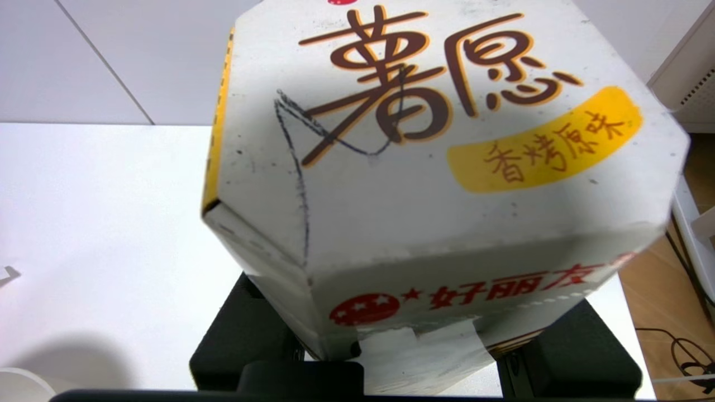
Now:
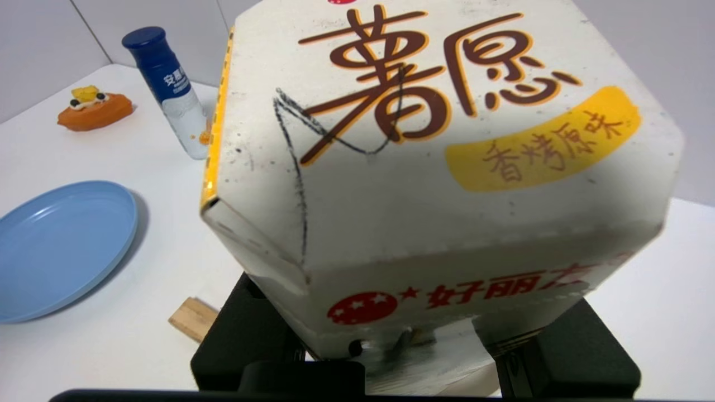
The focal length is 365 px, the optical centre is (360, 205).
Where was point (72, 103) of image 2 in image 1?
out of view
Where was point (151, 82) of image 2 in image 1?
out of view
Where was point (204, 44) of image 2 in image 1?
out of view
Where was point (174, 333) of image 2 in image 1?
out of view
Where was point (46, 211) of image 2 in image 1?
out of view
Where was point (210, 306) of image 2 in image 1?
out of view
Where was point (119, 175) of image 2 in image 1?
out of view
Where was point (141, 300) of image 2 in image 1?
out of view
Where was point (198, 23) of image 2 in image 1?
out of view
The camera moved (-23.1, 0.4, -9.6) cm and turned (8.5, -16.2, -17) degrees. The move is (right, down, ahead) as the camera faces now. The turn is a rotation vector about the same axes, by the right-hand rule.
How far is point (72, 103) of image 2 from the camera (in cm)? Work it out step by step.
In image 1: out of view, so can't triangulate
Estimated depth ≈ 62.3 cm
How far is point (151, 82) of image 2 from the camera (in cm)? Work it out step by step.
In image 1: out of view, so can't triangulate
Estimated depth ≈ 44.9 cm
